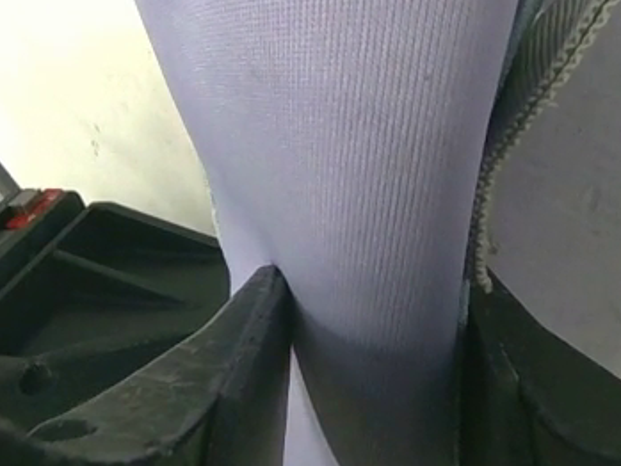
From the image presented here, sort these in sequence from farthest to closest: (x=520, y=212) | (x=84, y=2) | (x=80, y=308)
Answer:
(x=84, y=2) → (x=80, y=308) → (x=520, y=212)

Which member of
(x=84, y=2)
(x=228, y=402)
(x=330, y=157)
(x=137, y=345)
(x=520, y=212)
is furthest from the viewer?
(x=84, y=2)

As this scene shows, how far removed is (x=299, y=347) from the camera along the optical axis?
0.139 m

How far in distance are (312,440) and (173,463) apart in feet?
0.291

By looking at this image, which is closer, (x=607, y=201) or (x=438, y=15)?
(x=438, y=15)

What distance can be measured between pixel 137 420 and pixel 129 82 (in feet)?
0.877

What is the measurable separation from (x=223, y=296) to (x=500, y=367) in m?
0.136

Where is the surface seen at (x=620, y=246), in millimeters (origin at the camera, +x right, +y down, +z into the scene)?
(58, 3, 140)

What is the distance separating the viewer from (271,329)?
0.118 metres

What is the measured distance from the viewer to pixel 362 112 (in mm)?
102

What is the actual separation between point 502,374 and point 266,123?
0.049m

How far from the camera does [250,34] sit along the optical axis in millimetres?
105

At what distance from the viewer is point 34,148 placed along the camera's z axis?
0.501m

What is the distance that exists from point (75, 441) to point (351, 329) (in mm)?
61

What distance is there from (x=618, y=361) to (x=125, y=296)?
0.137 m

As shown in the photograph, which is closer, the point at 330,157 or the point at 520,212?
the point at 330,157

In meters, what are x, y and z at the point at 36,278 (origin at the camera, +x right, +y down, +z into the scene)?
(-0.076, 0.012, 0.227)

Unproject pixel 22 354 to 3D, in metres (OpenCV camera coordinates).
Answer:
(-0.076, 0.032, 0.217)

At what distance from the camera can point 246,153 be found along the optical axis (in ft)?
0.395

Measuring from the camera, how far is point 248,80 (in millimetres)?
110

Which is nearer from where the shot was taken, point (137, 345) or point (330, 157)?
point (330, 157)

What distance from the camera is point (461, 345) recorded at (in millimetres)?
129

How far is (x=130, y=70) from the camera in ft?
1.048
